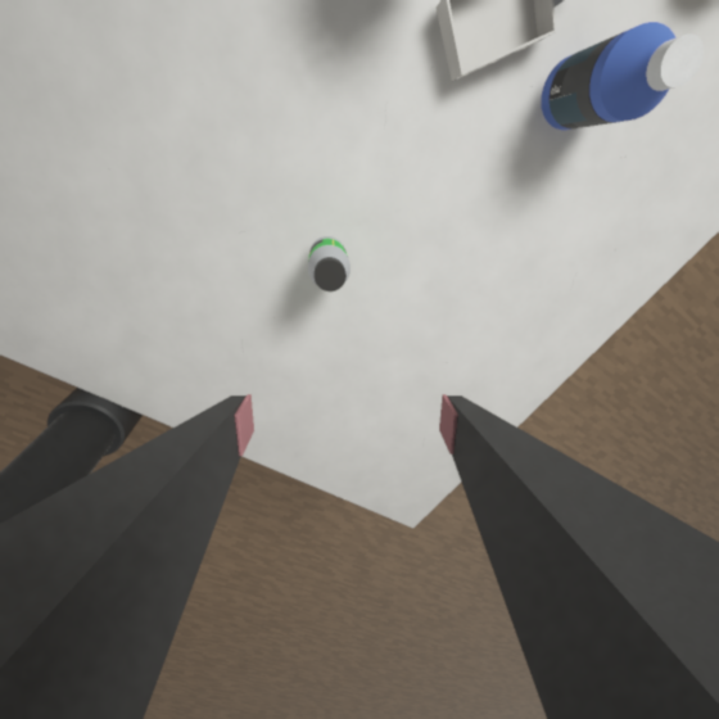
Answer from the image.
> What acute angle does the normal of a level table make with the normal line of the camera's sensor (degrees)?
Approximately 28 degrees
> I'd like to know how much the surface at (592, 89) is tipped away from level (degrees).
Approximately 90 degrees
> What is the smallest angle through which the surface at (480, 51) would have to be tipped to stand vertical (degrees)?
Approximately 90 degrees
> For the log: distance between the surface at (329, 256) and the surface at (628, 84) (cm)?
Approximately 26.9 centimetres
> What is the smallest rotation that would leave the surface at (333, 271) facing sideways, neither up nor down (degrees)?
Approximately 90 degrees
